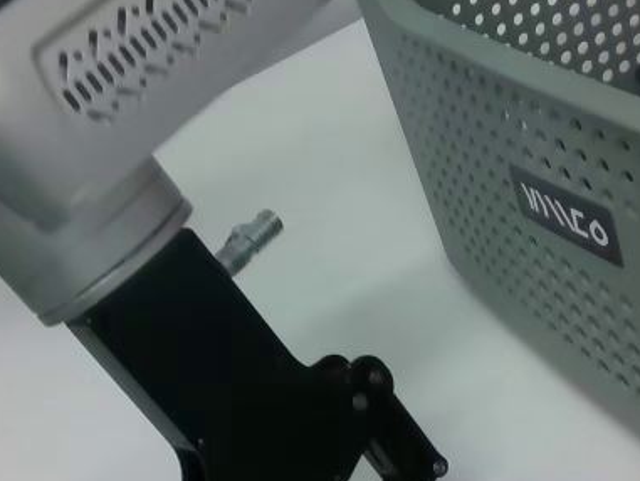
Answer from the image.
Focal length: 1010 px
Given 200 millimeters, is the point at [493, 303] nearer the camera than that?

no

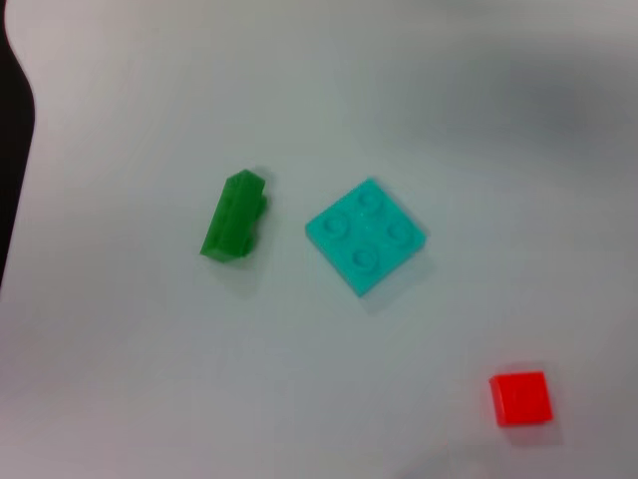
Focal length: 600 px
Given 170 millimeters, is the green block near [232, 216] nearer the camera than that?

no

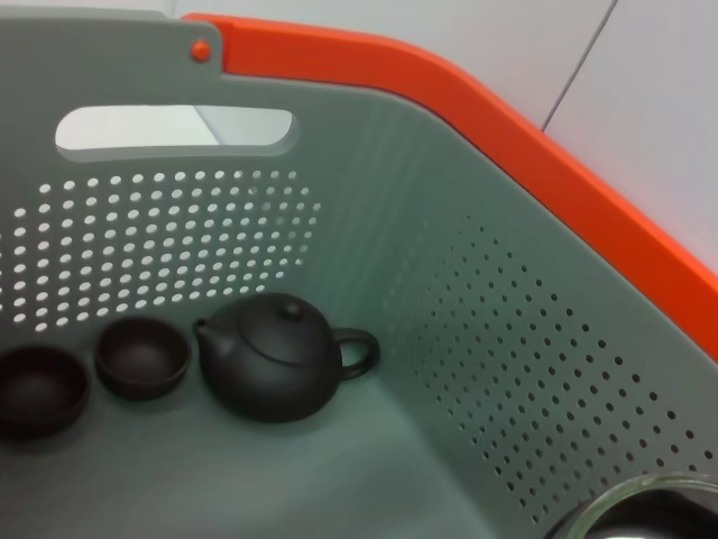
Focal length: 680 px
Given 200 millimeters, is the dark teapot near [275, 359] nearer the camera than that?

no

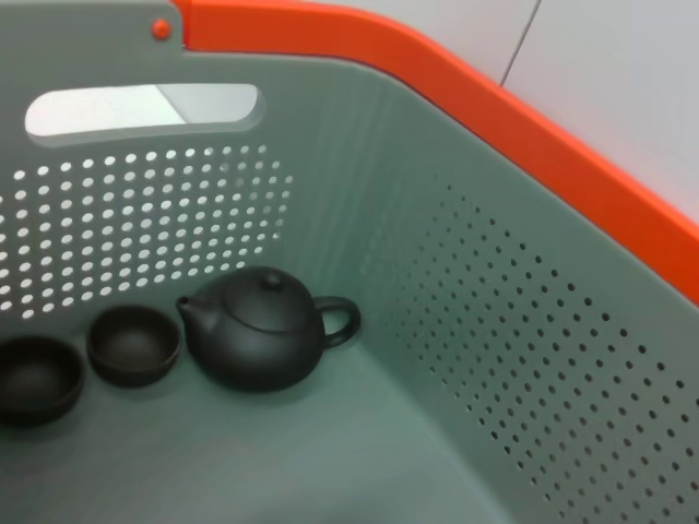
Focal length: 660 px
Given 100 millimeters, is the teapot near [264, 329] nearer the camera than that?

no

